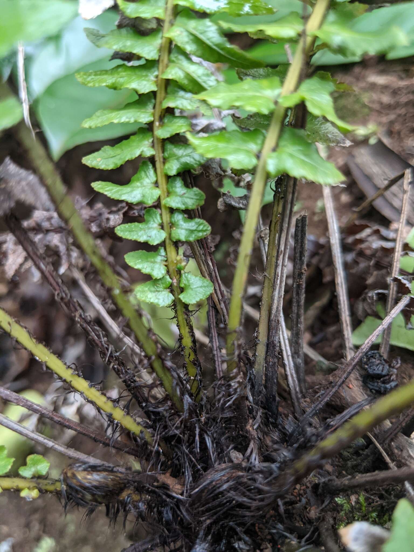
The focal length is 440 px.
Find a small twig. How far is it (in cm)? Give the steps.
Position in the image: (298, 299)
Edges: (300, 214), (302, 393)
Apparent size = sqrt((302 - 300)**2 + (393 - 214)**2) = 179 px
Real size ~ 6.3 cm
Distance = focal length * real size / apparent size = 440 * 6.3 / 179 = 15.5 cm
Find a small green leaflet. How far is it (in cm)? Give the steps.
Position in the image: (207, 42)
Edges: (174, 24), (261, 66)
Apparent size = sqrt((261 - 174)**2 + (66 - 24)**2) = 97 px
Real size ~ 2.9 cm
Distance = focal length * real size / apparent size = 440 * 2.9 / 97 = 13.2 cm
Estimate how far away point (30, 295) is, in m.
0.203
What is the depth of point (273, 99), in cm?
11.5
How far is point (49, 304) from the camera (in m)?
0.208
